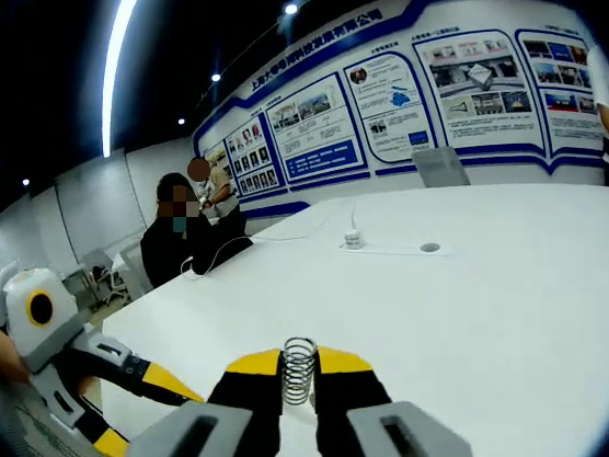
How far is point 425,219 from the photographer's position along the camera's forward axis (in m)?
0.551

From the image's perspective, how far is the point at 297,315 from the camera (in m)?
0.332

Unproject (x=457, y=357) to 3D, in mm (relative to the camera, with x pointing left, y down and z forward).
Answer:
(-154, 126, 166)

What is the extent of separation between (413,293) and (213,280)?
0.490 m

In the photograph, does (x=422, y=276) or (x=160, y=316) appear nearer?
(x=422, y=276)

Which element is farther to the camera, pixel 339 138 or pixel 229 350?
pixel 339 138

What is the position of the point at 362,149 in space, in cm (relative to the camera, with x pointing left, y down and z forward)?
(-58.4, -80.5, 220.2)

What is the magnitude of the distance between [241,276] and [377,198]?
66.0 centimetres

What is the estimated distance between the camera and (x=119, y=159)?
10.993ft

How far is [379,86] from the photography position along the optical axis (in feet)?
5.828

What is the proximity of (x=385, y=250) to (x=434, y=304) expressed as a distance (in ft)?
0.681

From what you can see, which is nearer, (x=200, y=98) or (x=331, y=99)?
(x=331, y=99)

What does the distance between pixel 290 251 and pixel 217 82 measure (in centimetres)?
384.3

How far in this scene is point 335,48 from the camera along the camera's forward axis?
183.7 centimetres

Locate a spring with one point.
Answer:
(299, 368)

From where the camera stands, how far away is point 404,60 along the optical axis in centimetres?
150.7

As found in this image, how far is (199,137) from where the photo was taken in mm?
4076

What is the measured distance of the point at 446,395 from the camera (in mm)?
133
